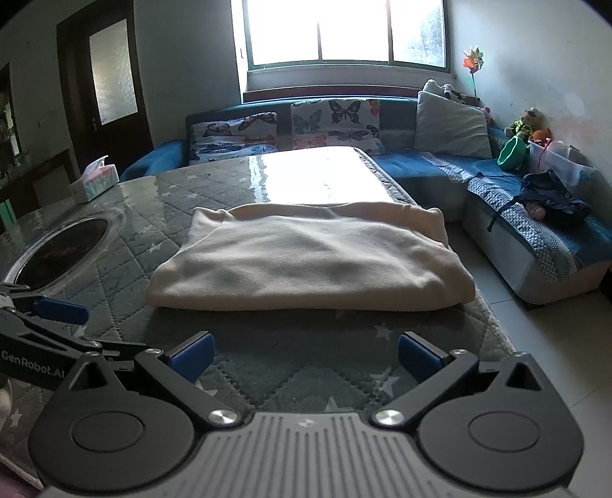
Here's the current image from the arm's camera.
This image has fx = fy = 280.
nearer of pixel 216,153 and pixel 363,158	Pixel 363,158.
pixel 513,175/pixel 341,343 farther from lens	Pixel 513,175.
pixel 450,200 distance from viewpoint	1.4 metres.
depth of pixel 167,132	1.8 metres.
